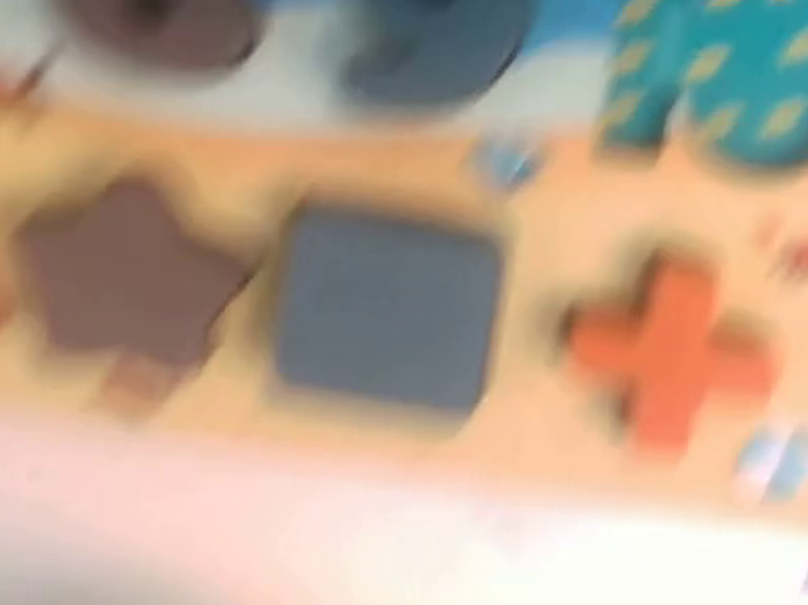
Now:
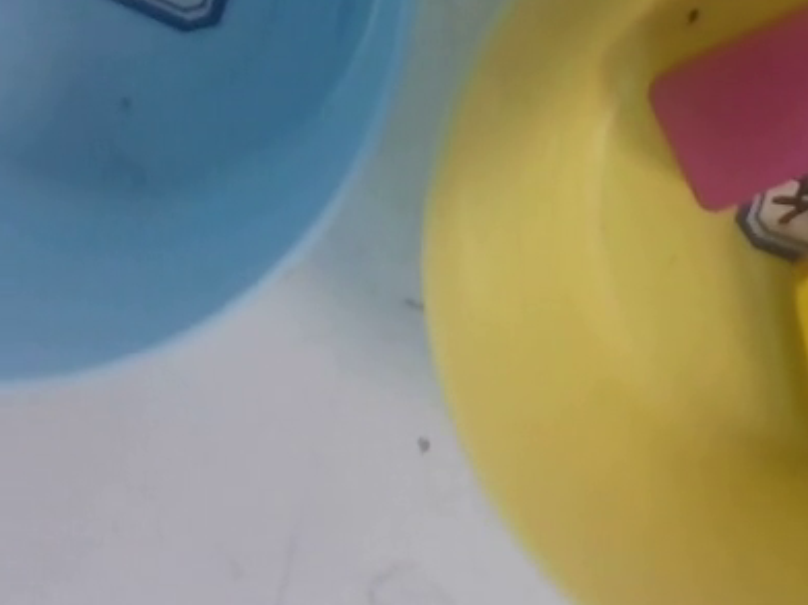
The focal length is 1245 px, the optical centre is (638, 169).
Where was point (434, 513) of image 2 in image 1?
out of view
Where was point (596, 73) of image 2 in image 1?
out of view
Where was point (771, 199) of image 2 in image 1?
out of view
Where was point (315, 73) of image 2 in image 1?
out of view
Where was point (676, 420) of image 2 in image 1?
out of view
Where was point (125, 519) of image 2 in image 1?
out of view
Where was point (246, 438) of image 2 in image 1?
out of view
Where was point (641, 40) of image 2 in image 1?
out of view
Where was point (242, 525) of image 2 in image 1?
out of view
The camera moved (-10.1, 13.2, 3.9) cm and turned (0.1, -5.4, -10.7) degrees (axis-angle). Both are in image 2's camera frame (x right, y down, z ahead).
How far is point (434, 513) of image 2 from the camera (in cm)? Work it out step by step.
Same point in image 1: out of view, so can't triangulate
Estimated depth ~ 21.3 cm
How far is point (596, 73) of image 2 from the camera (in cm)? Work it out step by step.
Same point in image 1: out of view, so can't triangulate
Estimated depth ~ 19.1 cm
